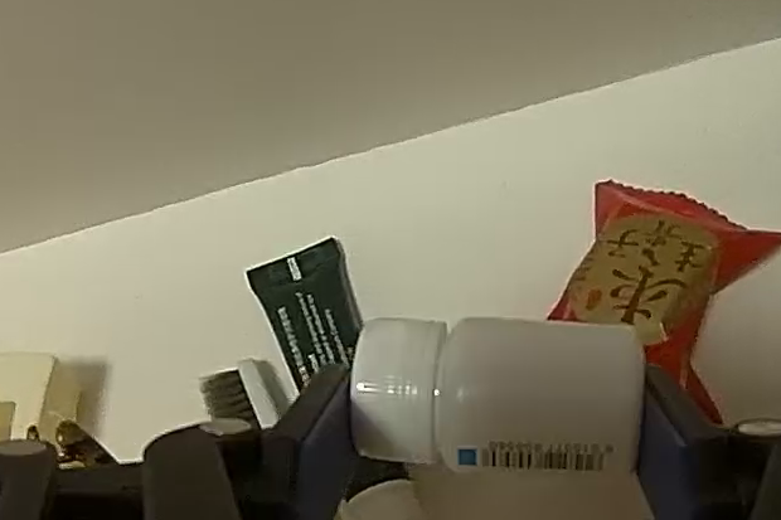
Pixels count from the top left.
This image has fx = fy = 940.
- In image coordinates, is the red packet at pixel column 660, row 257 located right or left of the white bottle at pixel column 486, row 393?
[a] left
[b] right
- b
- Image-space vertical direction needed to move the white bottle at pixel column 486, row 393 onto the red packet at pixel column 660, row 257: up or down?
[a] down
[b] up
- b
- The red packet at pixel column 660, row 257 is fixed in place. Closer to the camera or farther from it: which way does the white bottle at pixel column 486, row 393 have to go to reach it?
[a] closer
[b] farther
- b
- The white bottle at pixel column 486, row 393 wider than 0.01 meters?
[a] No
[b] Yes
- b
